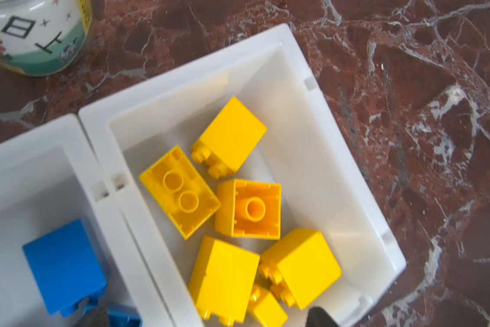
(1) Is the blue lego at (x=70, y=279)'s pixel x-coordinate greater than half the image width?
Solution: No.
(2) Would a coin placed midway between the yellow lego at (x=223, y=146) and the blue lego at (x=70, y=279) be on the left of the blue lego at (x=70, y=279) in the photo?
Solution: No.
